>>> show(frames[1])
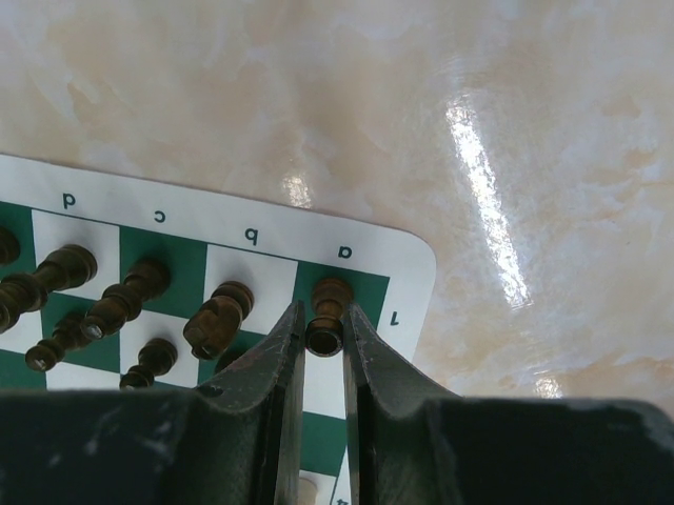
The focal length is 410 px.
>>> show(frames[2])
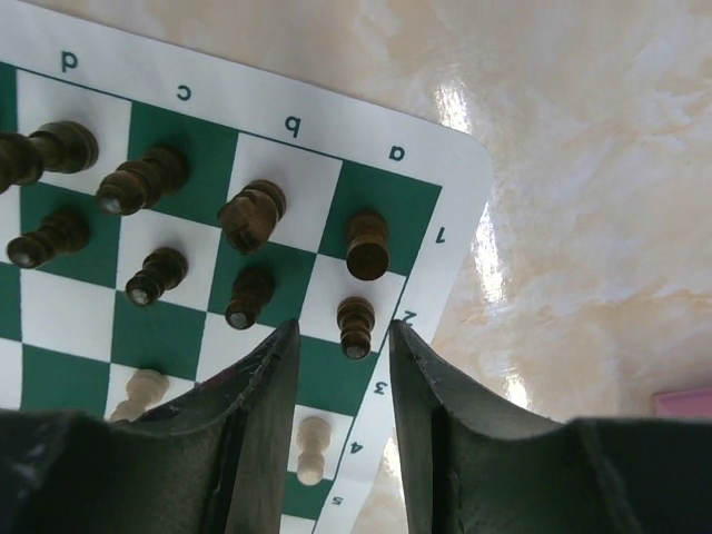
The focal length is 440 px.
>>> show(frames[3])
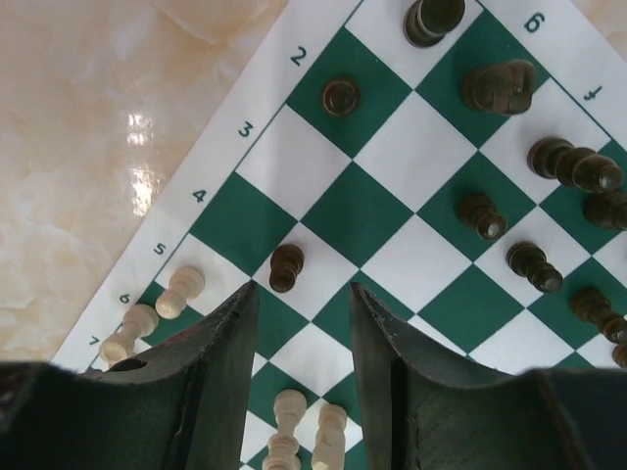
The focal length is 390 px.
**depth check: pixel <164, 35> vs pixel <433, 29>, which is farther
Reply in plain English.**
Looking at pixel <164, 35> and pixel <433, 29>, the one further back is pixel <164, 35>.

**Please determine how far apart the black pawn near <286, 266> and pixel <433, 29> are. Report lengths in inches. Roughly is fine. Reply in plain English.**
Going straight from the black pawn near <286, 266> to pixel <433, 29> covers 4 in.

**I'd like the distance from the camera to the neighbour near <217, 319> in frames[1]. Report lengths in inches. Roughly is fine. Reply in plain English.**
The distance from the camera to the neighbour near <217, 319> in frames[1] is 6 in.

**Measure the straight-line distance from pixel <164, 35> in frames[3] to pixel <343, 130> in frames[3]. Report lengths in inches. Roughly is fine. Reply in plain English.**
Pixel <164, 35> in frames[3] and pixel <343, 130> in frames[3] sit about 3 in from each other.

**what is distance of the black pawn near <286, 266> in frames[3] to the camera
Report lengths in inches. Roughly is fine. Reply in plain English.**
The camera depth at the black pawn near <286, 266> in frames[3] is 7 in.

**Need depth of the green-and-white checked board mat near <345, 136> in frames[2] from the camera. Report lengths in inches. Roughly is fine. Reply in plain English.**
The range from the camera to the green-and-white checked board mat near <345, 136> in frames[2] is 6 in.

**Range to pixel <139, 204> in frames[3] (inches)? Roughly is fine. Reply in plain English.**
The image puts pixel <139, 204> in frames[3] at a depth of 7 in.

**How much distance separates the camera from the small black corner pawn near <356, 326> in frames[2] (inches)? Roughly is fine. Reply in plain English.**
The small black corner pawn near <356, 326> in frames[2] appears at a camera distance of 6 in.

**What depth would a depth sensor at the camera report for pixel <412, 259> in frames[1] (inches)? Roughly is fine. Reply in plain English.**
The camera depth at pixel <412, 259> in frames[1] is 6 in.

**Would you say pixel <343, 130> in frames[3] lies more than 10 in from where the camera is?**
no

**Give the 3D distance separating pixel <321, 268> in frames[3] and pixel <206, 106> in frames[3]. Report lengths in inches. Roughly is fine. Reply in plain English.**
The segment joining pixel <321, 268> in frames[3] and pixel <206, 106> in frames[3] has a length of 4 in.

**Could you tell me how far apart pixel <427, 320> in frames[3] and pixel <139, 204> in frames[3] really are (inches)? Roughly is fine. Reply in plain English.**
The distance separating pixel <427, 320> in frames[3] and pixel <139, 204> in frames[3] is roughly 6 in.

